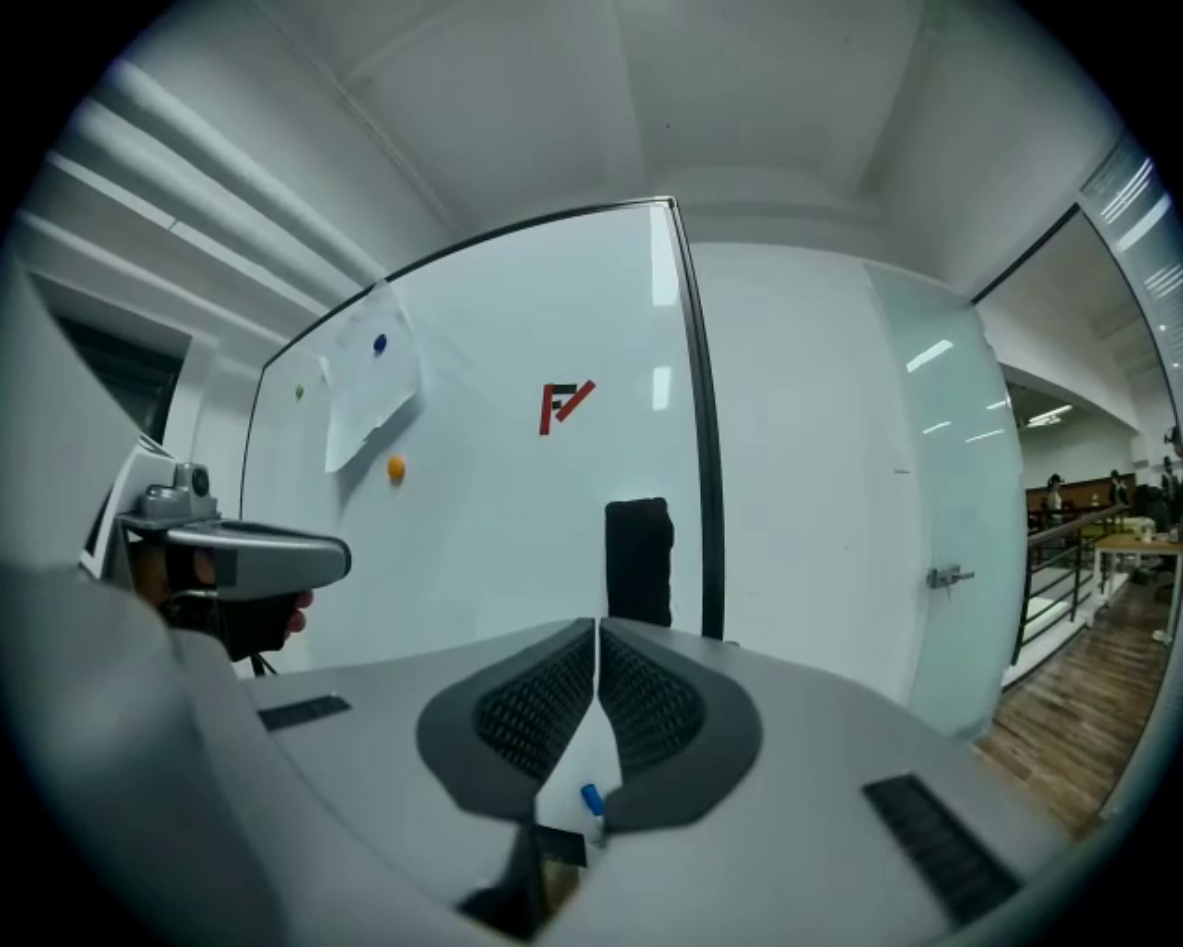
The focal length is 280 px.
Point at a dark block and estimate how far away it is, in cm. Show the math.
Pixel: (636, 563)
Edge pixels: (607, 562), (670, 562)
Size in the image = 670 - 607 = 63 px
Physical size ≈ 5.7 cm
Distance = focal length · physical size / size in the image = 280 · 5.7 / 63 = 25.3 cm
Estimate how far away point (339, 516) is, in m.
0.341
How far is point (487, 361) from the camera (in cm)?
31.2
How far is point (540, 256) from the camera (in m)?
0.321
